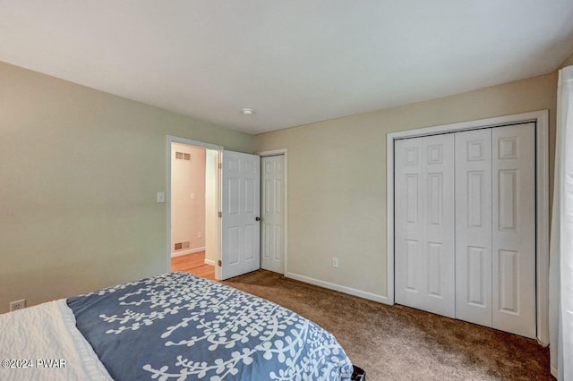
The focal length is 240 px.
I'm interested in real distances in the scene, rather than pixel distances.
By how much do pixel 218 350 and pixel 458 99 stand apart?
2.99 m

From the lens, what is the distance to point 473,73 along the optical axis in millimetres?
2059

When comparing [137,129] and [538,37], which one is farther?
[137,129]

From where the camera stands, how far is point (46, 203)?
6.89ft

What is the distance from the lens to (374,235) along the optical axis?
2.97m

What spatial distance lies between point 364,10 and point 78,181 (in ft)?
9.08

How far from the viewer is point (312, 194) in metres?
3.53

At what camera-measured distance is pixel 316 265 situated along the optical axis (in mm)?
3475

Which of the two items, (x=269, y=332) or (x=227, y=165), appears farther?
(x=227, y=165)

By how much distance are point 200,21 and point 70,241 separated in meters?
2.25

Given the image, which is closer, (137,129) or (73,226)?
(73,226)

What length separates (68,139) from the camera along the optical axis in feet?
7.30

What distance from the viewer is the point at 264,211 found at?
414 centimetres

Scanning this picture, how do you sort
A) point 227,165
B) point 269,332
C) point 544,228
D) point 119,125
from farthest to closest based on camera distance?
point 227,165 > point 119,125 > point 544,228 > point 269,332

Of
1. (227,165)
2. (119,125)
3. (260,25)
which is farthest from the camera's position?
(227,165)

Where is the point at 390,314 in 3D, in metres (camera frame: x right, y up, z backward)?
(1.14, -1.35, -2.61)

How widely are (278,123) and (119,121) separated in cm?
197

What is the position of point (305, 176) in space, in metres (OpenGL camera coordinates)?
(0.29, 0.21, -3.61)

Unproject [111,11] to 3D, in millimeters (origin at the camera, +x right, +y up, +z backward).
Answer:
(-996, 1021, -1360)

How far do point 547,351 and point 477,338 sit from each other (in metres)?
0.46

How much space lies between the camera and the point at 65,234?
220 cm

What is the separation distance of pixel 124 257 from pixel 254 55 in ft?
7.94

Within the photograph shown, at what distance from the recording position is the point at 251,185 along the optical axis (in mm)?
4016
